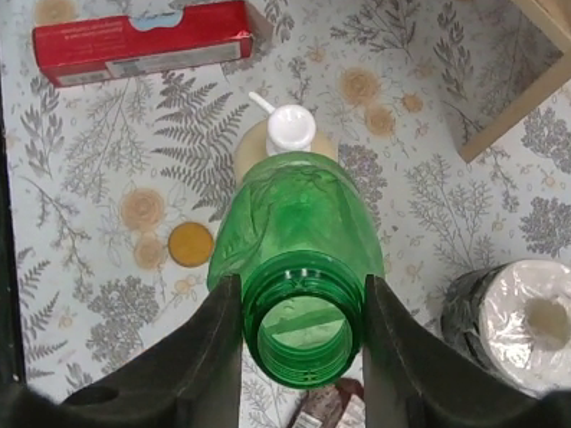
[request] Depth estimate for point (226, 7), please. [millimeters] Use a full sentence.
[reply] The estimated depth of point (226, 7) from the camera is 508 millimeters.
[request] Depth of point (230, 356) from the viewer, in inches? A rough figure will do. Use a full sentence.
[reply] Relative to the camera, point (230, 356) sits at a depth of 4 inches.
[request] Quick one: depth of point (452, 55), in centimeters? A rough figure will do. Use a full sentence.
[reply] Point (452, 55) sits 57 centimeters from the camera.
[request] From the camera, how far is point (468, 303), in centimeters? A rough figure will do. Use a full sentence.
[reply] Point (468, 303) appears at a camera distance of 44 centimeters.
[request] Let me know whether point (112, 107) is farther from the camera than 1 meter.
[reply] no
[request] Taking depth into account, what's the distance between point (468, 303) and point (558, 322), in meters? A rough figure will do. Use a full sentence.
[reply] The real-world distance between point (468, 303) and point (558, 322) is approximately 0.07 meters.
